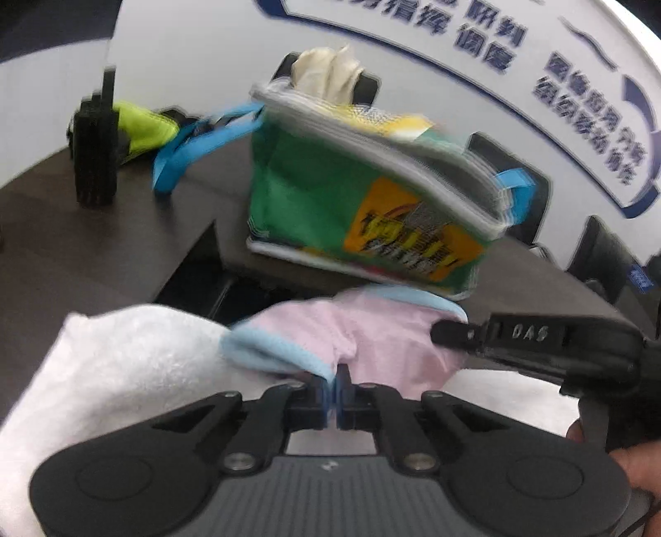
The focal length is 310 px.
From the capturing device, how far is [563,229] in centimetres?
210.2

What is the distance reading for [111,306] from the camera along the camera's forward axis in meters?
0.199

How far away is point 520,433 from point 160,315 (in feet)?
0.521

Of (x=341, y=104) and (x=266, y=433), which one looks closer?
(x=266, y=433)

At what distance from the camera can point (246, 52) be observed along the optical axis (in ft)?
5.024

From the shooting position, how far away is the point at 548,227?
2.124 meters

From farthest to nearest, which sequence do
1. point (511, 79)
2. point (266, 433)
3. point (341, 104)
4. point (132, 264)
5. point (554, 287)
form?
point (511, 79), point (341, 104), point (554, 287), point (132, 264), point (266, 433)

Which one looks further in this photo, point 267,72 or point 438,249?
point 267,72

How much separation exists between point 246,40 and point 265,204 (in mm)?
2071

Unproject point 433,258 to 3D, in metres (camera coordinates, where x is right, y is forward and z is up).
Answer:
(0.110, 0.316, 0.043)

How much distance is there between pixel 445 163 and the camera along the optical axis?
0.862ft

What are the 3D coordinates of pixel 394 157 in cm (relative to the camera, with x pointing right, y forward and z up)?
(5.5, 24.6, 12.4)

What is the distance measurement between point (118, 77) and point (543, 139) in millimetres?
3032

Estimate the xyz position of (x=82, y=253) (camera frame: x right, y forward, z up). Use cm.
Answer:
(-23.6, 21.9, 4.3)

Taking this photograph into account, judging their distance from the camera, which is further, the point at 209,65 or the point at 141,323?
the point at 209,65

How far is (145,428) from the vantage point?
0.220 feet

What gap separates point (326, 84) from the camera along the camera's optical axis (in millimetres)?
1087

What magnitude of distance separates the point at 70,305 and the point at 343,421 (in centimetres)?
23.3

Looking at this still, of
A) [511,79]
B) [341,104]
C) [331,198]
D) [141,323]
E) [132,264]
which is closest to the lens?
[141,323]

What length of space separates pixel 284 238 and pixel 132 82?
7.514 ft

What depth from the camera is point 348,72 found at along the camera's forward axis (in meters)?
1.066

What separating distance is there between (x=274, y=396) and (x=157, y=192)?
13.32 inches

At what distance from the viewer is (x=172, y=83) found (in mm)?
1649
